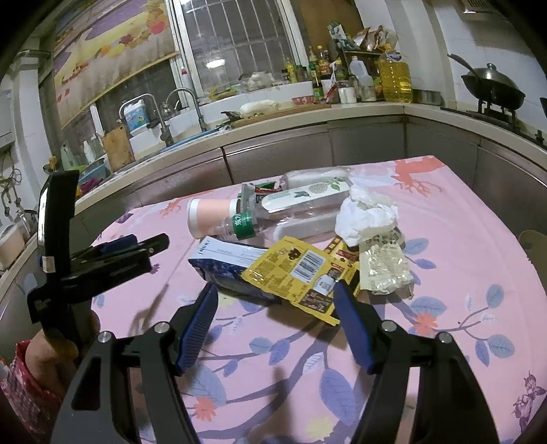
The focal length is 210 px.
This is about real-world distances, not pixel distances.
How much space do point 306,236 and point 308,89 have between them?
1.107m

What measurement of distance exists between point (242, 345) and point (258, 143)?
64.0cm

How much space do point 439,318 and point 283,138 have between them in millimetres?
683

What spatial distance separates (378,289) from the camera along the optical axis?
0.177 metres

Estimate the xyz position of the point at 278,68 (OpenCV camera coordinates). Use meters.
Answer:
(0.020, -1.024, 1.011)

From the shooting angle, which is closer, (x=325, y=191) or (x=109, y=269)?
(x=109, y=269)

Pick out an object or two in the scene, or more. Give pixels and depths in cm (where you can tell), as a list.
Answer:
- yellow packet (301,273): 19.9 cm
- red patterned sleeve (20,386)
- clear bottle (273,212)

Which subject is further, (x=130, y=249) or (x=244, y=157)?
(x=244, y=157)

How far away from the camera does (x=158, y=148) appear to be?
104.3 centimetres

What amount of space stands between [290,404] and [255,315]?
0.106m

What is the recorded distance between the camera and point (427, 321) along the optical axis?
6.05 inches

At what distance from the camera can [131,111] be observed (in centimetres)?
88.0

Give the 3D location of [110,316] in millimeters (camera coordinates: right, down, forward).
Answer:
(-283, 144, 257)

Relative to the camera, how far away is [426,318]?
0.157m

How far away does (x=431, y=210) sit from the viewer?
0.888ft

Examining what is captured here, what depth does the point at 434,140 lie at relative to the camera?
565 mm

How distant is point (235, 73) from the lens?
3.269ft

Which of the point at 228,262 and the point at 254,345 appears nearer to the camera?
the point at 254,345
